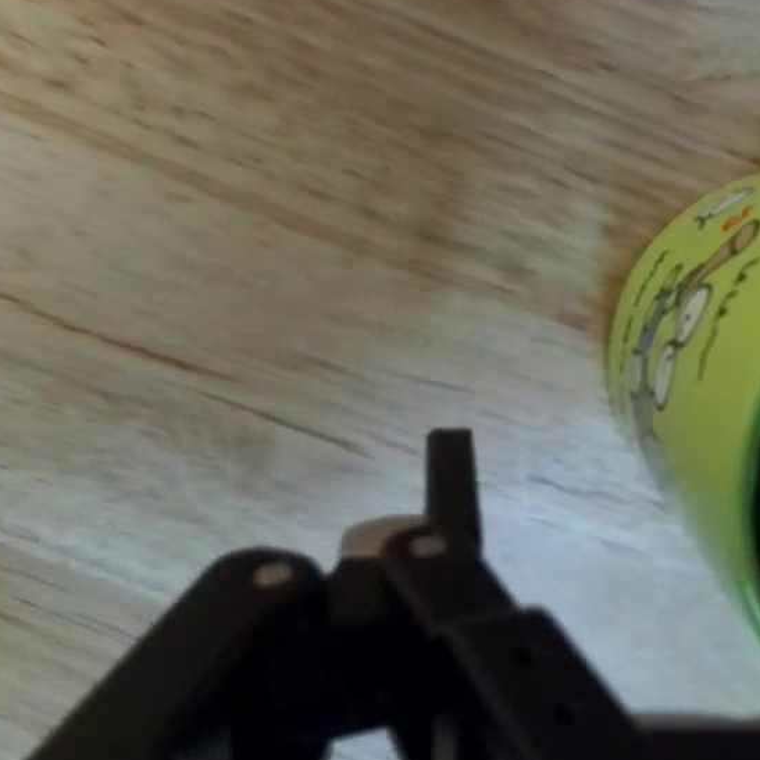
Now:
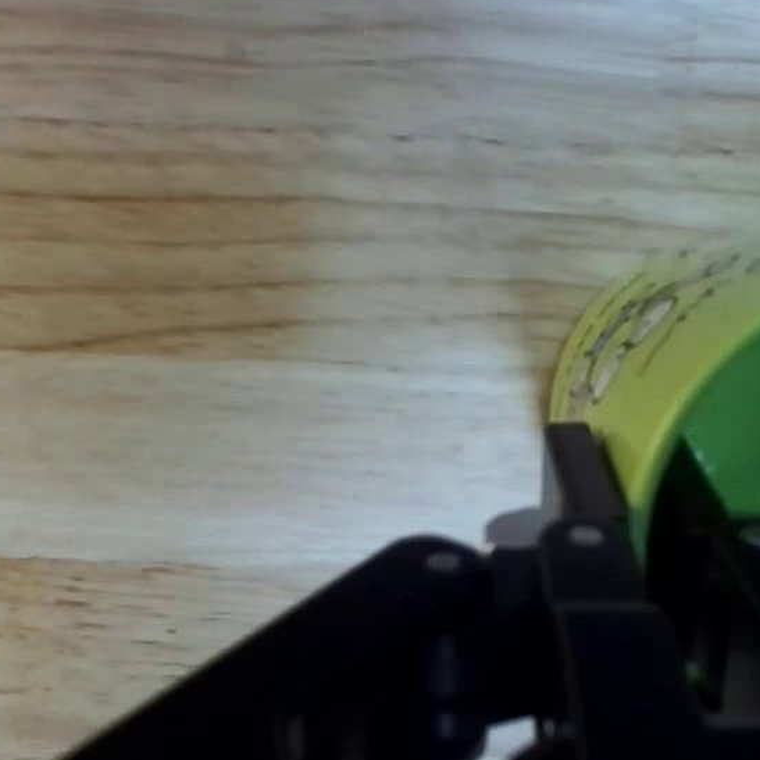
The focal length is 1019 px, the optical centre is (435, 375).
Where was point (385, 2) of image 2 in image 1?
out of view
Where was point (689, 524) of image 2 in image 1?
on the gripper
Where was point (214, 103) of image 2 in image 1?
out of view
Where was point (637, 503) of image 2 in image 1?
on the gripper
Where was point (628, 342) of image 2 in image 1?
moved
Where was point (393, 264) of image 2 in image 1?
out of view
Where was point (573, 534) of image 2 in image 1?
on the gripper
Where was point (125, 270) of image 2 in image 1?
out of view
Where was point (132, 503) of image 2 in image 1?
out of view
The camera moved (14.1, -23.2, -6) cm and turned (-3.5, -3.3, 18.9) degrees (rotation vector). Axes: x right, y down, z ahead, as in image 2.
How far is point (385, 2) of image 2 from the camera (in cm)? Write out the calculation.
Match in image 1: out of view, so can't triangulate
Estimated depth ≈ 21.2 cm
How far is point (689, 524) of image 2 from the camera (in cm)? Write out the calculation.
Match in image 1: it moves with the camera, so can't triangulate
Estimated depth ≈ 13.6 cm
